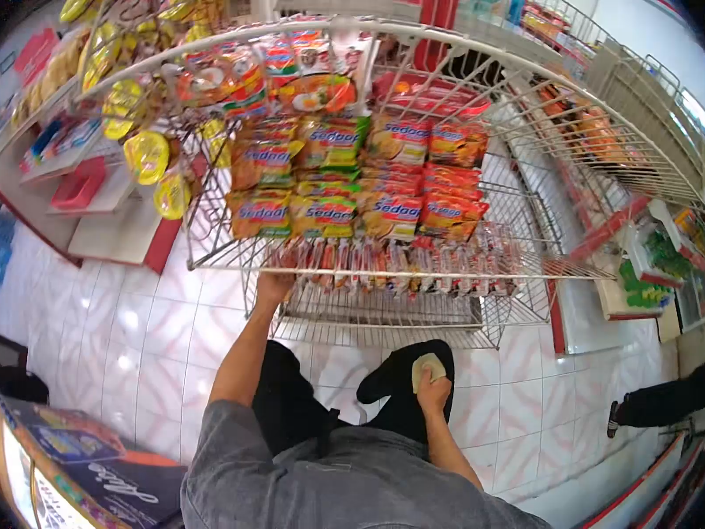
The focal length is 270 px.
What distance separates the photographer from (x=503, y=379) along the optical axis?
1.047 meters

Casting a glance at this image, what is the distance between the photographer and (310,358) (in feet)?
3.537

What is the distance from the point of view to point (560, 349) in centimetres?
109.2

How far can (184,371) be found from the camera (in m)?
0.972

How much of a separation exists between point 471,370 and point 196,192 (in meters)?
1.172

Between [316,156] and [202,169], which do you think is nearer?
[202,169]

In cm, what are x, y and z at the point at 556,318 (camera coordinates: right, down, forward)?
(109.1, 28.0, 112.1)

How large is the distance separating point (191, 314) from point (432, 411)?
1.111m

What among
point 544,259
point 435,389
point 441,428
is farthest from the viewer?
point 544,259

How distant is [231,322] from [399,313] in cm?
76.2

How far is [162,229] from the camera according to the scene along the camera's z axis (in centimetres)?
109.6

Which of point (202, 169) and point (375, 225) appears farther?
point (375, 225)

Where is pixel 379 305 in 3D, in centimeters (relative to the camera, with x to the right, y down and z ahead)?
(11.8, 18.1, 117.6)

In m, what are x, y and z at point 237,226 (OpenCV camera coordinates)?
(-0.234, -0.079, 0.512)

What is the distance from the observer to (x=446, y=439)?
0.446 m

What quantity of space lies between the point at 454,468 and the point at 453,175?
24.42 inches

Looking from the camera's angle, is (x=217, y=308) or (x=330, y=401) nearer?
(x=330, y=401)

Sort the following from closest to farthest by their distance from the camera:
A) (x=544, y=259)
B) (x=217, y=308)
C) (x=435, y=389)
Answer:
1. (x=435, y=389)
2. (x=544, y=259)
3. (x=217, y=308)

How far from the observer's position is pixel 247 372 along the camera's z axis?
41.6 centimetres

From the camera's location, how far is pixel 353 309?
3.834 ft

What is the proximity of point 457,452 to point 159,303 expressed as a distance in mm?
1337

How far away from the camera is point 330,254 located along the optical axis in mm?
802

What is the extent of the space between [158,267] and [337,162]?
1150mm
